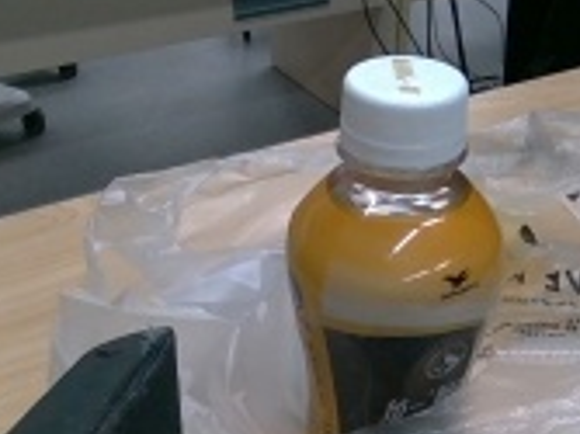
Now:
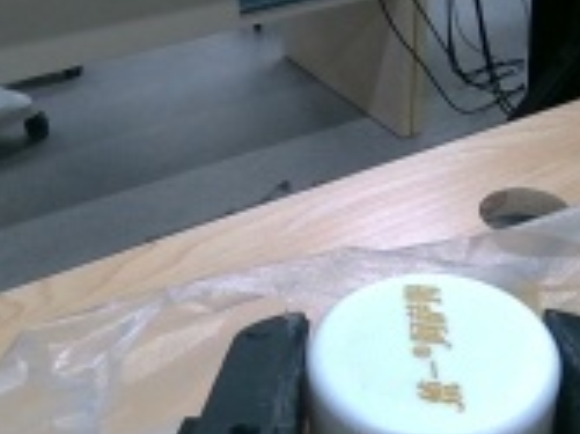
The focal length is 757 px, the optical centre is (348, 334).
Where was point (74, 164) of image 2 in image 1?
[69, 158]
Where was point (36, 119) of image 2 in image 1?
[33, 116]
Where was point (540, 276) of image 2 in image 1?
[486, 167]
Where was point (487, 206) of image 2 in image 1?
hidden
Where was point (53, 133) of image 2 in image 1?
[49, 129]
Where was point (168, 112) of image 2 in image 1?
[160, 113]
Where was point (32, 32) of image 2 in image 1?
[41, 28]
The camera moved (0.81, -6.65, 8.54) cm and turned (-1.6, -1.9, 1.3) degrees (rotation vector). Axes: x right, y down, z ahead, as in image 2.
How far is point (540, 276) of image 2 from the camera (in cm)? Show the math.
Same point in image 1: (486, 167)
Lens distortion: small
Without the rotation = (486, 167) rotated by (1.6, 1.9, -1.3) degrees = (509, 140)
Disparity in y = 140 − 276 = -136 px
Pixels from centre = 140 − 334 = -194 px
Depth = (focal length × move down − pixels from centre × move ahead) / disparity = (757 × (-6.65) − (-194) × 8.54) / (-136) = (-5034.05 − (-1656.76)) / (-136) = -3377.29 / (-136) = 24.8 cm
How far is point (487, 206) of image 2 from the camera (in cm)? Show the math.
Same point in image 1: hidden, so can't triangulate
Estimated depth ≈ 41.3 cm
